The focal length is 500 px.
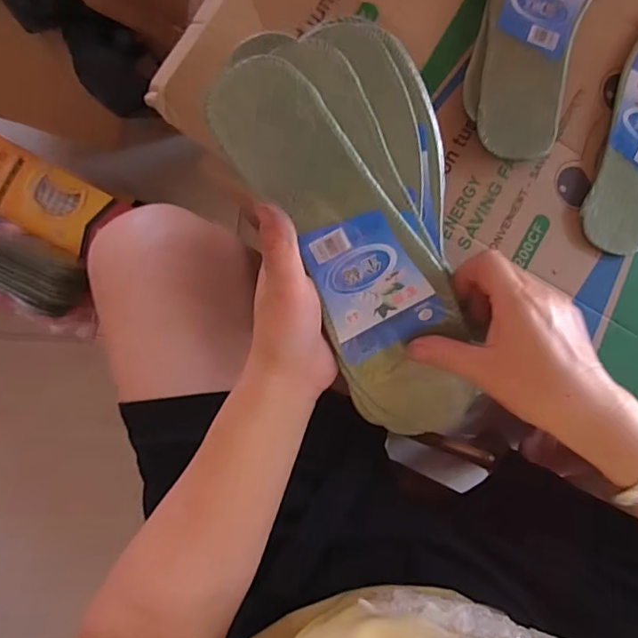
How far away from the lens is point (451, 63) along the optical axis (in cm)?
37.3

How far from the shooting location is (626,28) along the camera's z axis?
0.360 metres

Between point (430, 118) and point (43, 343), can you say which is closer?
point (430, 118)

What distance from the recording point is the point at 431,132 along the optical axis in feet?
1.011

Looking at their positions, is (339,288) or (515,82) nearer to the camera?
(339,288)

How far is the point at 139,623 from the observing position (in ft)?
1.048

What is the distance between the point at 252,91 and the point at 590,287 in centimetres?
28.4

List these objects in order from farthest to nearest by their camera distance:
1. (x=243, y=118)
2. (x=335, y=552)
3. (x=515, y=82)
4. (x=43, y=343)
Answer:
1. (x=43, y=343)
2. (x=335, y=552)
3. (x=515, y=82)
4. (x=243, y=118)

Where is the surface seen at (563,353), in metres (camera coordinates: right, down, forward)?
(0.146, 0.020, 0.282)

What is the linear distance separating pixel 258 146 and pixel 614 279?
11.28 inches

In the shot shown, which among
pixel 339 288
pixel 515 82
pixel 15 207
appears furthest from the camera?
pixel 15 207

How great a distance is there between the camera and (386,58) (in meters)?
0.288

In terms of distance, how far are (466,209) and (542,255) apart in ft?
0.228

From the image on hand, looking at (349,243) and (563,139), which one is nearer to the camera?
(349,243)

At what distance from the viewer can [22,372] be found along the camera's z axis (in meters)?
1.014

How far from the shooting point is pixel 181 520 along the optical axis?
1.072 feet

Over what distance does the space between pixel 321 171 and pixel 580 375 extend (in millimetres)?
196

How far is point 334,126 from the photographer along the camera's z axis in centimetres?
28.8

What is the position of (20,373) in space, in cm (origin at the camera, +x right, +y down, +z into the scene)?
(-53.2, 9.3, 101.3)

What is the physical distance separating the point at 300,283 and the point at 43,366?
2.931 feet

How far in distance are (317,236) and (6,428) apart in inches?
37.04

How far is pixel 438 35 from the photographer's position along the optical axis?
372 mm

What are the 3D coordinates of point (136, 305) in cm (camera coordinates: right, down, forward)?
(-15.3, -1.4, 45.9)
